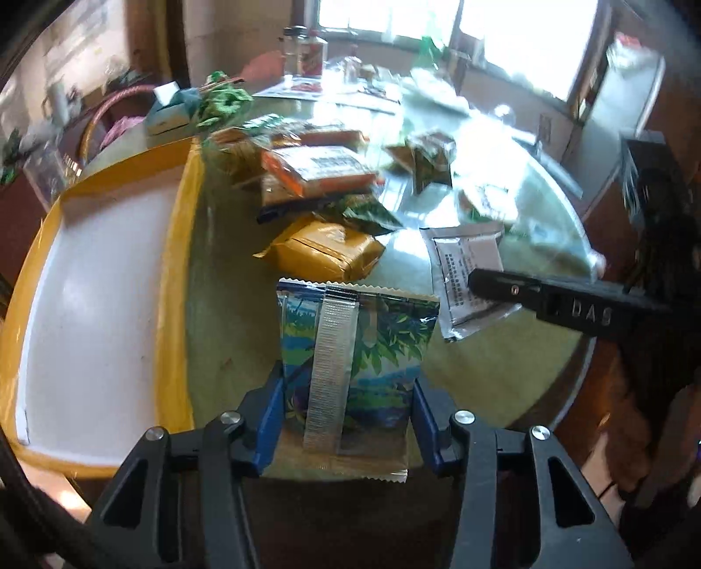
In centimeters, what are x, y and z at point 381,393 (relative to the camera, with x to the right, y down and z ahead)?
(1.3, 3.7, 9.6)

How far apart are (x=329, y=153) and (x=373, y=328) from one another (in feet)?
0.65

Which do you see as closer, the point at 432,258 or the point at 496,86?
the point at 432,258

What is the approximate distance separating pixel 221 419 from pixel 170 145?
0.29 metres

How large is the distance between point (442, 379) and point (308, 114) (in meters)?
0.44

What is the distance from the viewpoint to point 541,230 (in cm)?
30.3

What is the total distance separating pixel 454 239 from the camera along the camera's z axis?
179 millimetres

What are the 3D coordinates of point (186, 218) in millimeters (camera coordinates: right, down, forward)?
(-125, -61, 178)

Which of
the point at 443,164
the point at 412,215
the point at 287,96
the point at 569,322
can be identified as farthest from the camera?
the point at 287,96

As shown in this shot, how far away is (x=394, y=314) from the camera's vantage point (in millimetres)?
94

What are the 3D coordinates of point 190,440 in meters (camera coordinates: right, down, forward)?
(-0.049, 0.045, 0.065)

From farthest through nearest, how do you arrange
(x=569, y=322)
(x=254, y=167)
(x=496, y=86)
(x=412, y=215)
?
(x=496, y=86), (x=412, y=215), (x=254, y=167), (x=569, y=322)

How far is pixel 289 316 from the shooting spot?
106mm

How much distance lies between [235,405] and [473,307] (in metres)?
0.17

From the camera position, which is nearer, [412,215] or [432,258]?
[432,258]

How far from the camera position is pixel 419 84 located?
0.49 meters

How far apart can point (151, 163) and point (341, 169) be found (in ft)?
0.72

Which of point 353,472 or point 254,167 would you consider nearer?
point 353,472

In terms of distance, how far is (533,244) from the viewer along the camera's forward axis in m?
0.29

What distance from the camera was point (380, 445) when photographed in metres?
0.10

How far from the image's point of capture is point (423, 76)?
0.51 meters

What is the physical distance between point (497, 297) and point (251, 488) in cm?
19.6

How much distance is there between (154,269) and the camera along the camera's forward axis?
0.17 m
